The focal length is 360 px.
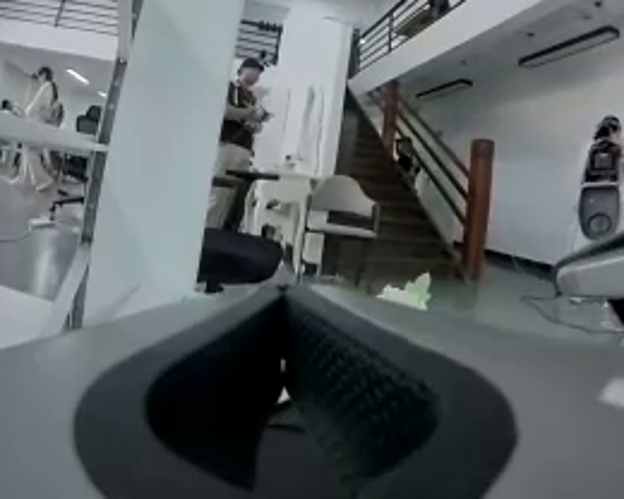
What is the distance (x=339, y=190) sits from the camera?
2.710 metres

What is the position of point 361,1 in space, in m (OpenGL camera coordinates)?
(0.944, 4.173, -5.173)

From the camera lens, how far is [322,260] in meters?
2.949

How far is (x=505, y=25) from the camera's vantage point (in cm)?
273.2

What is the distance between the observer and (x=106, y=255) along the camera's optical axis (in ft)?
2.198

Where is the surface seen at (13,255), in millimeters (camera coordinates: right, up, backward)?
(-1858, -180, -1958)

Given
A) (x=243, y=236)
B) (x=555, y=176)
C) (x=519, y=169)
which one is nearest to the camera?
(x=243, y=236)

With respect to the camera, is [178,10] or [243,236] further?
[243,236]

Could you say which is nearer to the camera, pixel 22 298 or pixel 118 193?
pixel 118 193

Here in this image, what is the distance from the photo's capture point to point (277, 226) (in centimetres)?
290.8

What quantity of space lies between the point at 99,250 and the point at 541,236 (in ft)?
14.352

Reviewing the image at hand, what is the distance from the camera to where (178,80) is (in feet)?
2.035

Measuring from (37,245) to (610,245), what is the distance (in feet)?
9.491

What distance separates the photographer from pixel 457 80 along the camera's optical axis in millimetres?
4448

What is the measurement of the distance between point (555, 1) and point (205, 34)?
3.080m

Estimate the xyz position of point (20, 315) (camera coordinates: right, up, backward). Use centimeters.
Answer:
(-61.2, -19.0, -68.6)

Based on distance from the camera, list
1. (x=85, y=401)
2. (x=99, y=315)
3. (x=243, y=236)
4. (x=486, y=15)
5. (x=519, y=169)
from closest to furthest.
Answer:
(x=85, y=401) < (x=99, y=315) < (x=243, y=236) < (x=486, y=15) < (x=519, y=169)

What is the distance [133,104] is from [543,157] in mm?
4327

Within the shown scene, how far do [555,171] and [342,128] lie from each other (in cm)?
255.6

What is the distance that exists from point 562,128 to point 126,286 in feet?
14.073

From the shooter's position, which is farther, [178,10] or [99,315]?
[99,315]

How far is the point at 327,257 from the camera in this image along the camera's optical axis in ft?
9.686

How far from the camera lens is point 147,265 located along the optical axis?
0.693 meters
